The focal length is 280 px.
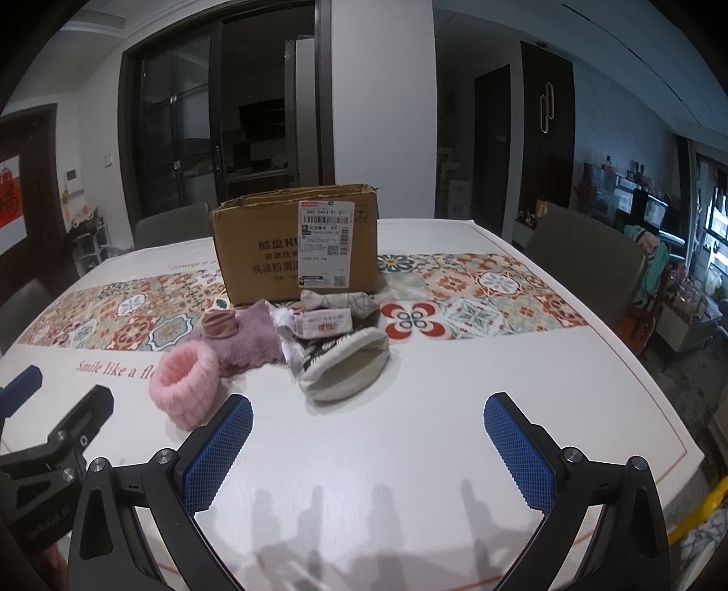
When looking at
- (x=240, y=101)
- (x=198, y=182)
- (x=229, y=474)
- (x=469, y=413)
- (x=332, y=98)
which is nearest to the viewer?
(x=229, y=474)

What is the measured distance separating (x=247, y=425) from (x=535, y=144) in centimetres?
292.9

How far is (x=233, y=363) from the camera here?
0.897 feet

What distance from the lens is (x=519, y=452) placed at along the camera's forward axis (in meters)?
0.073

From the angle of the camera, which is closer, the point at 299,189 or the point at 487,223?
the point at 299,189

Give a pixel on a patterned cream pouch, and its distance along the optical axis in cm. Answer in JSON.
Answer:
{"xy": [341, 365], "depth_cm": 25.7}

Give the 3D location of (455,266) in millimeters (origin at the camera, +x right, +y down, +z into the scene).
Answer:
(168, -90, 517)

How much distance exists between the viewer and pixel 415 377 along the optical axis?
280mm

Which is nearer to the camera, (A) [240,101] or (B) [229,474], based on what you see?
(B) [229,474]

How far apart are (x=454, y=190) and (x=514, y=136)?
1274 mm

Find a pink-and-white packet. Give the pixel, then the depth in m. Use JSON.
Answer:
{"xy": [325, 323], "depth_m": 0.275}

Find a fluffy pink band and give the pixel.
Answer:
[185, 383]

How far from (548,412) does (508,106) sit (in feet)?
10.193

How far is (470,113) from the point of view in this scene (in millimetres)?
2770

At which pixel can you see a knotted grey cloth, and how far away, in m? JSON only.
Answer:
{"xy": [344, 300], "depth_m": 0.321}

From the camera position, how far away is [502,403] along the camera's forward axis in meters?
0.092

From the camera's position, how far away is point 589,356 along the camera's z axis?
283mm

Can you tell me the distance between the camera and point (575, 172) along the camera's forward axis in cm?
202.9

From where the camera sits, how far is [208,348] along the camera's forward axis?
24.3 cm

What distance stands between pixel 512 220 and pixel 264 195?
267.3cm

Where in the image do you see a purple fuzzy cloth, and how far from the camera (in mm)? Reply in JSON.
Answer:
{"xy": [248, 338], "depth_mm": 301}

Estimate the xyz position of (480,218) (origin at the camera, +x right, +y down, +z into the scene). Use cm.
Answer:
(143.0, -120.2, 321.8)

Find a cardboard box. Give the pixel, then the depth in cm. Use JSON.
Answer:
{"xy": [295, 247], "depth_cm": 36.6}
